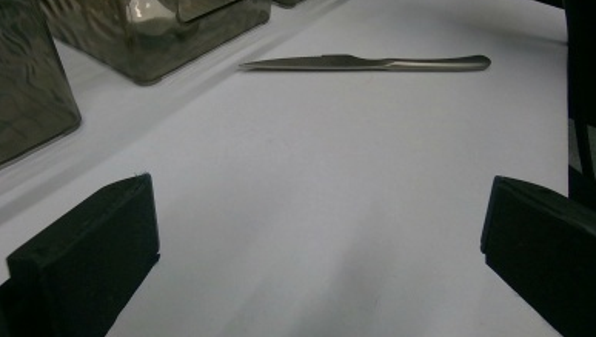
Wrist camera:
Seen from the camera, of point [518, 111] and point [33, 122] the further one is point [518, 111].
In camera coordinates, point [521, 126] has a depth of 0.260 metres.
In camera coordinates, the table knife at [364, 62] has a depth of 0.280 metres.
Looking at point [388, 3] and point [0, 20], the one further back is point [388, 3].
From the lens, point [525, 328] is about 0.154 metres away.
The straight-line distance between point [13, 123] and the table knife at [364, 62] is 0.239 metres.
